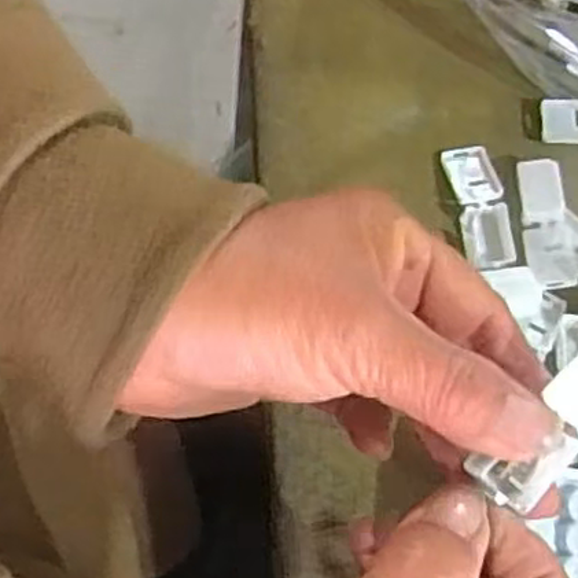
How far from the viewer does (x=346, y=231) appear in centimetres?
24.3

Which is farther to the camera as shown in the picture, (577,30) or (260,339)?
(577,30)

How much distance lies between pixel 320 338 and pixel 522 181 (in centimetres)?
19.2

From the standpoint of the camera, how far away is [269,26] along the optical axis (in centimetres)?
39.4

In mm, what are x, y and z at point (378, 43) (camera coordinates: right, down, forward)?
(40, -109, 397)

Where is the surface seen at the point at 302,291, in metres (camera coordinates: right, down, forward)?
(0.003, 0.001, 0.223)

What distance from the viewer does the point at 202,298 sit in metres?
0.219

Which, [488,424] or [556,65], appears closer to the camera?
[488,424]

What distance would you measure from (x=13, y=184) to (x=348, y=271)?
3.39 inches

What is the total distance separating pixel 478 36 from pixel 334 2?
0.219ft

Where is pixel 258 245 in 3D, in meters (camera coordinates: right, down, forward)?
(-0.008, -0.011, 0.227)

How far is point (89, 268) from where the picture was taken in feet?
0.704

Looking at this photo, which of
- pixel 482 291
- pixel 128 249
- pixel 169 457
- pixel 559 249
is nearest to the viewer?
pixel 128 249

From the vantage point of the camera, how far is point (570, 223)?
374 millimetres

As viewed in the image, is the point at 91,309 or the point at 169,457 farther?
the point at 169,457

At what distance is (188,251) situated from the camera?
0.215 metres

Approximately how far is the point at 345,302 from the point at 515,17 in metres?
0.213

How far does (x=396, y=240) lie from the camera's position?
24.8 cm

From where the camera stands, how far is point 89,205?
0.710 ft

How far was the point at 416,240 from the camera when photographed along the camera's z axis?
251 mm

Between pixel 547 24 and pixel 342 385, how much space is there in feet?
0.752

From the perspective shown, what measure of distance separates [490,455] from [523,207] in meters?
0.170

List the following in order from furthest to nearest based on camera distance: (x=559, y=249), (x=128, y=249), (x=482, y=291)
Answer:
1. (x=559, y=249)
2. (x=482, y=291)
3. (x=128, y=249)
